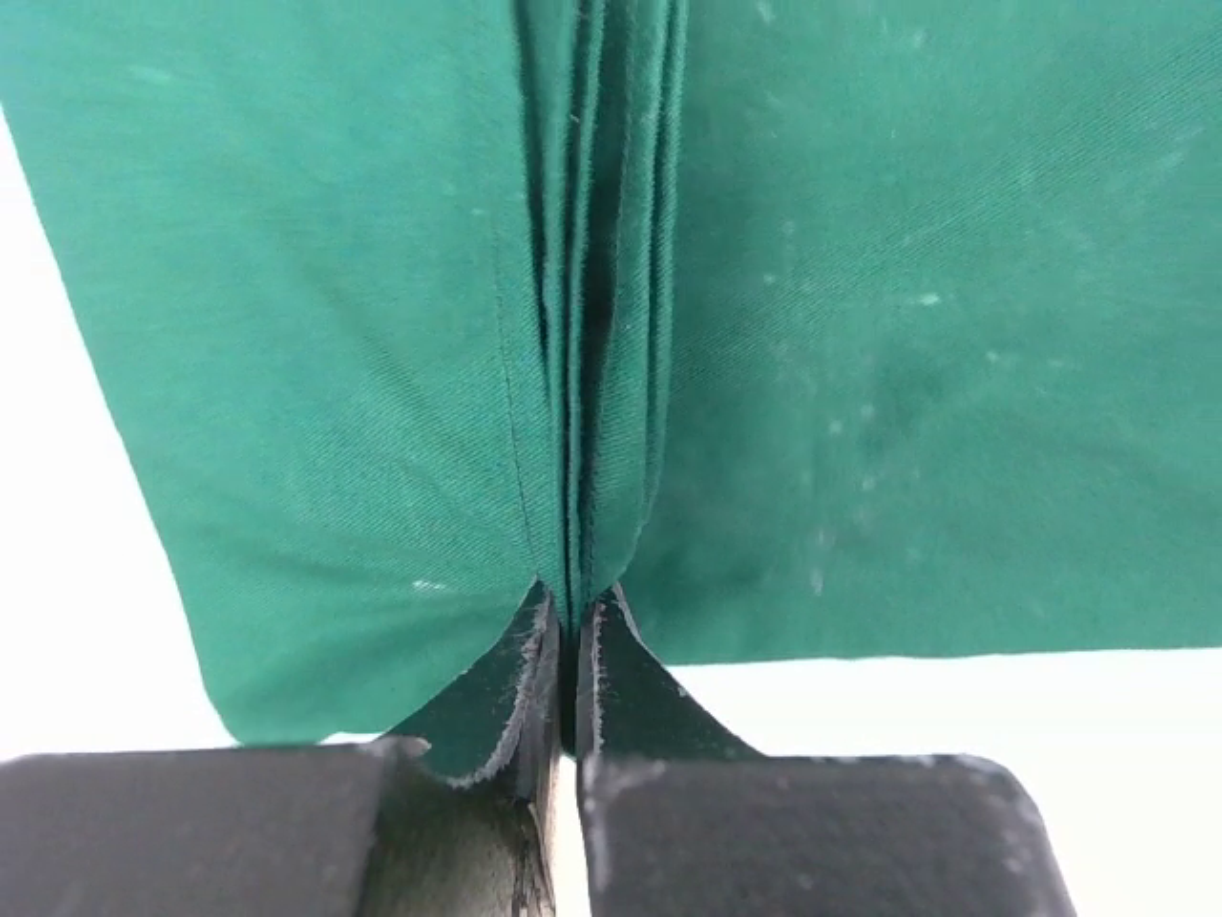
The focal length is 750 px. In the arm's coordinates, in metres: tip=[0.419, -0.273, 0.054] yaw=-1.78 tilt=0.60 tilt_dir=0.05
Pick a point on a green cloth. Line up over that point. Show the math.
Green cloth: pixel (799, 316)
Going straight down, the gripper lands at: (588, 575)
Gap right in the image ≈ 0.040 m
Gap up in the image ≈ 0.052 m
Image right, in the arm's axes = (cos(yaw), sin(yaw)) = (cos(-1.78), sin(-1.78)) = (-0.208, -0.978)
Image up, in the arm's axes = (-sin(yaw), cos(yaw)) = (0.978, -0.208)
Move = gap right × image right + gap up × image up = 0.040 × (-0.208, -0.978) + 0.052 × (0.978, -0.208) = (0.043, -0.050) m
New position = tip + move = (0.419, -0.273) + (0.043, -0.050) = (0.462, -0.323) m
Distance to move = √(0.043² + (-0.050)²) = 0.066 m
Lined up already (within 0.02 m)? 0.066 ≥ 0.02, so no
